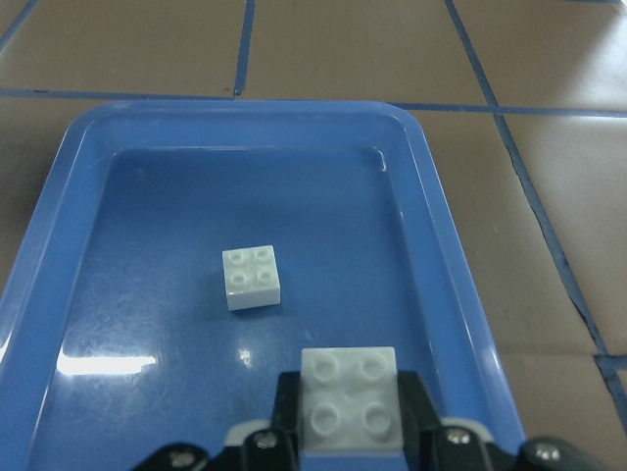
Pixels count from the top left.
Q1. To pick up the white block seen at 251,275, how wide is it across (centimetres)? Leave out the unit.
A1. 3.2

